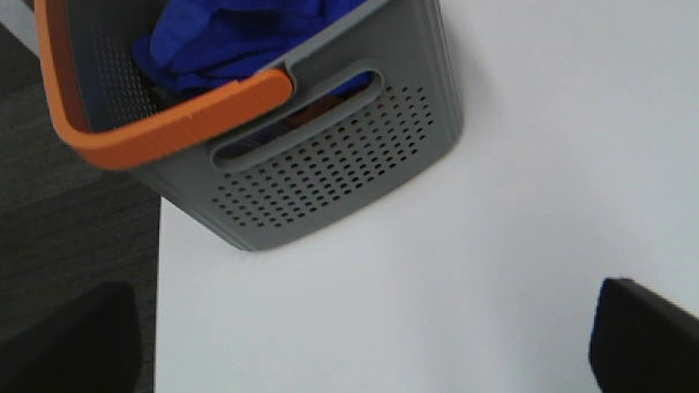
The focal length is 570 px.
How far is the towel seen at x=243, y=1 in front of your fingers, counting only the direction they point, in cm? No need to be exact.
Around 43 cm forward.
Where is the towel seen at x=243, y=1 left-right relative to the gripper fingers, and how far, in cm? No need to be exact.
Around 10 cm to the left.
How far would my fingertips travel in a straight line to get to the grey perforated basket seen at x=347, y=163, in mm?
About 301 mm.
